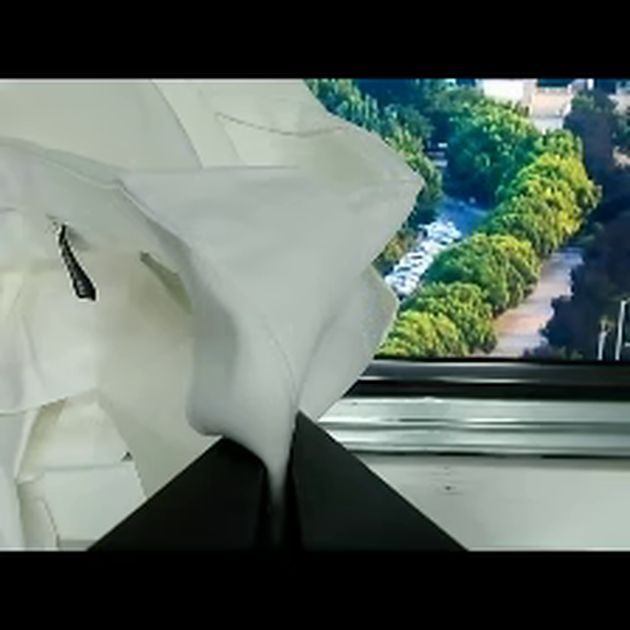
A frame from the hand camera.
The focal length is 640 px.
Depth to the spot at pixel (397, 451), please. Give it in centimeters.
43.6 cm
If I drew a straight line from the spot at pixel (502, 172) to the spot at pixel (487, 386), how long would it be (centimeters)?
13.5 cm
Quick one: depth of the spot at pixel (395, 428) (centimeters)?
43.3 cm
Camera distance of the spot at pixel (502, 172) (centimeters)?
38.4 cm
